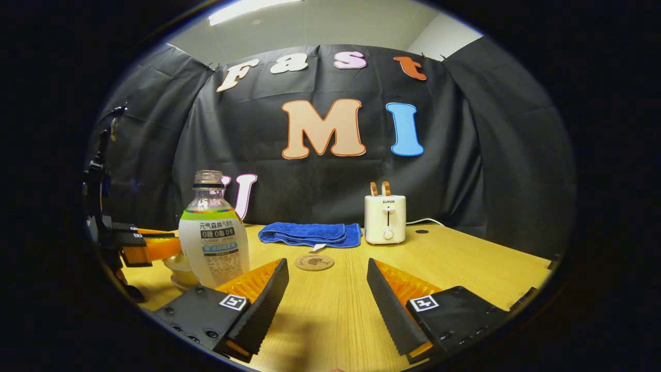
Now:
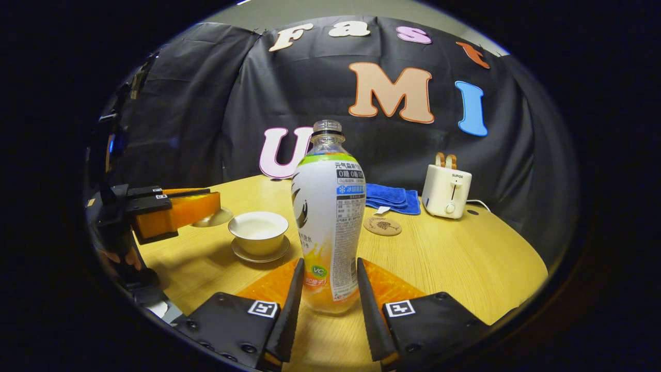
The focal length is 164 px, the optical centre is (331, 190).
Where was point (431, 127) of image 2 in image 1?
[365, 158]
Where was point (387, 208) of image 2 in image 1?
[323, 245]
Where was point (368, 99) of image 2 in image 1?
[299, 140]
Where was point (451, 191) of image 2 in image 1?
[385, 218]
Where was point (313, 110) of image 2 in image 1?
[252, 156]
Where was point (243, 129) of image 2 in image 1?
[192, 176]
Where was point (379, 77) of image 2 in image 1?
[310, 115]
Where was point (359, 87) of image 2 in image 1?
[291, 128]
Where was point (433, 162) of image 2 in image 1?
[369, 192]
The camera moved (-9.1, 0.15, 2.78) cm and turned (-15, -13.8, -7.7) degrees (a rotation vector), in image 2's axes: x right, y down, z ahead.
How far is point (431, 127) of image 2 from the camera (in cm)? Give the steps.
Match in image 1: (365, 158)
Lens distortion: too large to triangulate
Depth: about 54.8 cm
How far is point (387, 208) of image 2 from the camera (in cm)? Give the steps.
Match in image 1: (323, 245)
Lens distortion: too large to triangulate
Depth: about 47.2 cm
